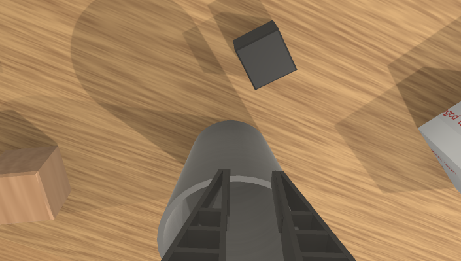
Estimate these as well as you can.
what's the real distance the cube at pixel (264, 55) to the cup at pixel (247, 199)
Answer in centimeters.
9.9 cm
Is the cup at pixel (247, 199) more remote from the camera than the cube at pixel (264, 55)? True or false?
true
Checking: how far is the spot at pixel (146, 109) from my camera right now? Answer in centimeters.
26.1 cm
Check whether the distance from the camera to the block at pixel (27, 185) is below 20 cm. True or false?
false
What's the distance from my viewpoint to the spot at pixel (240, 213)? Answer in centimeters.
26.1 cm
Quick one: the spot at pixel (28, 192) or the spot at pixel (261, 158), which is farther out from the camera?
the spot at pixel (28, 192)
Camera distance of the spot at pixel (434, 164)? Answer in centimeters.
28.3 cm
